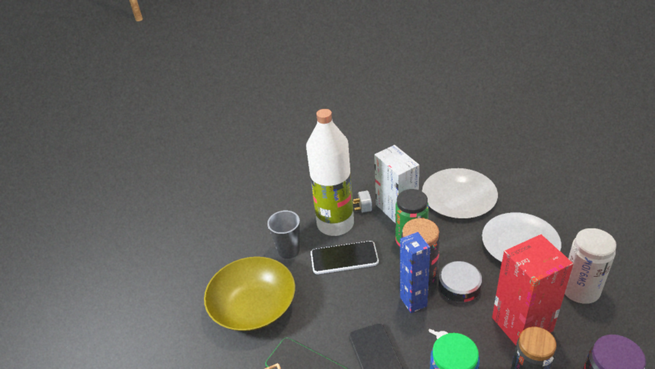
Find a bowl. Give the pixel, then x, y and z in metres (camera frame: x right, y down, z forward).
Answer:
(249, 293), at (-0.165, 0.231, 1.229)

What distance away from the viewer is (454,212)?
1348mm

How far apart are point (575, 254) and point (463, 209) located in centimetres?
32.3

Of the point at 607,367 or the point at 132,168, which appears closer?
the point at 607,367

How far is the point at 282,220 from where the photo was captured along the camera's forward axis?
4.243 feet

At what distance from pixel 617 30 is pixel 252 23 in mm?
1281

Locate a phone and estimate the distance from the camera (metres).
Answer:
[344, 257], 1.278 metres

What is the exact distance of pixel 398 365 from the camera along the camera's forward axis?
1070mm

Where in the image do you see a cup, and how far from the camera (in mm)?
(288,239), 1248 mm

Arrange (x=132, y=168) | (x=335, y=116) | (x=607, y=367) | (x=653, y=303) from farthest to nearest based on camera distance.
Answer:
1. (x=335, y=116)
2. (x=132, y=168)
3. (x=653, y=303)
4. (x=607, y=367)

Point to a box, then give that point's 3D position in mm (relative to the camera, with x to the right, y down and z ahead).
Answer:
(393,178), at (144, -14, 1267)

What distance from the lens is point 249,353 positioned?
1.126 metres

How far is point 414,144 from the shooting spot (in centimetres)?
156.8

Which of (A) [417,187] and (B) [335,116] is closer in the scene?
(A) [417,187]

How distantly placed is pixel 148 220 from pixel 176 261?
6.60 inches

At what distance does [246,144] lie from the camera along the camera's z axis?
1630mm

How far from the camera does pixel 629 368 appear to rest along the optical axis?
90.1 centimetres

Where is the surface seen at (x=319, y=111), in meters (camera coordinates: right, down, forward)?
(-0.017, -0.147, 1.173)

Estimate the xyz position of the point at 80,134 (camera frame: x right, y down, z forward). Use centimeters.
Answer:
(-73.8, -15.0, 173.7)

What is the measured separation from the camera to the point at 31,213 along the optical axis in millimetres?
1486

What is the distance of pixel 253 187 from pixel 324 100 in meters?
0.418
